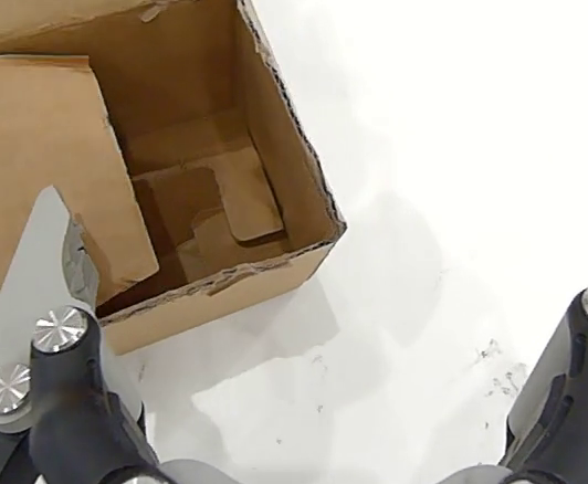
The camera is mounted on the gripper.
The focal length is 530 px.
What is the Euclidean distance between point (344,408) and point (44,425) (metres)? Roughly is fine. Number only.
0.14
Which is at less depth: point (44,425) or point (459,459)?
point (44,425)
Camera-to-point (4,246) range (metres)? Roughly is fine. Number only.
0.14
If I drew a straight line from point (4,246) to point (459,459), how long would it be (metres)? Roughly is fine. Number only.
0.16
